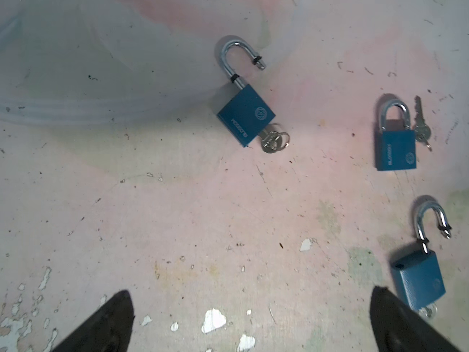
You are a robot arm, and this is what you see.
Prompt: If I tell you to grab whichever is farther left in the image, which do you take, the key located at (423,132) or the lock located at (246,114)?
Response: The lock

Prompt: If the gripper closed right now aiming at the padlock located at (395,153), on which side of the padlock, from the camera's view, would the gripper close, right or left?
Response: Left

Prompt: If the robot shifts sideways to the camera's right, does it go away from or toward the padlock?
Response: Toward

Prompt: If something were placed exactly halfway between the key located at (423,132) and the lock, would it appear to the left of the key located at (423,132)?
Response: Yes

